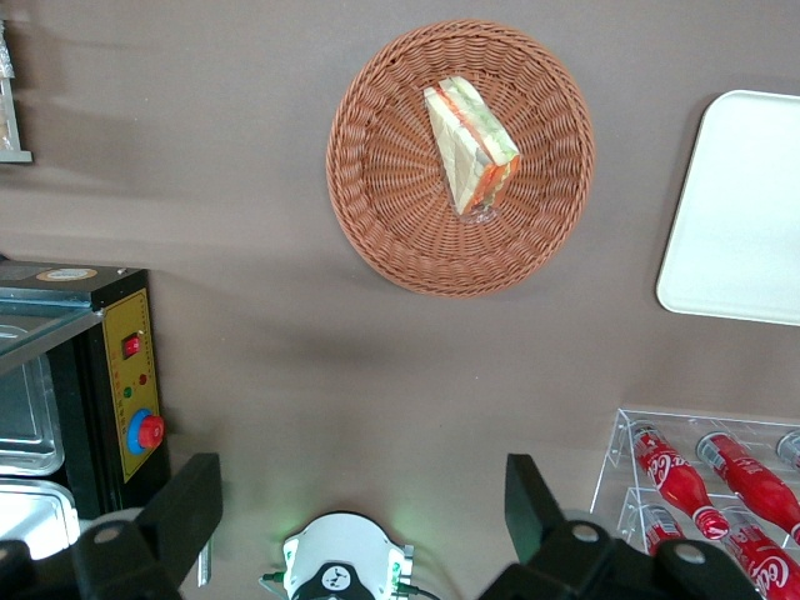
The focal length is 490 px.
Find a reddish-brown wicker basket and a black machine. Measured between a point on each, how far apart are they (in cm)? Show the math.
Reddish-brown wicker basket: at (389, 186), depth ≈ 57.9 cm
Black machine: at (113, 389), depth ≈ 56.4 cm
Gap across the image ≈ 40.3 cm
Depth gap = 57.9 − 56.4 = 1.5 cm
Distance = √(gap across the image² + depth gap²) = √(40.3² + 1.5²) = 40.3 cm
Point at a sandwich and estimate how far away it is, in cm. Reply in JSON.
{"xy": [471, 144], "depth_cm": 47.0}
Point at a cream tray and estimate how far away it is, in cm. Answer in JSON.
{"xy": [738, 213], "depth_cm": 58.9}
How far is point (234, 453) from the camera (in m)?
0.71
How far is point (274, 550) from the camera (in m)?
0.77
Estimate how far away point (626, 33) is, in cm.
53.6
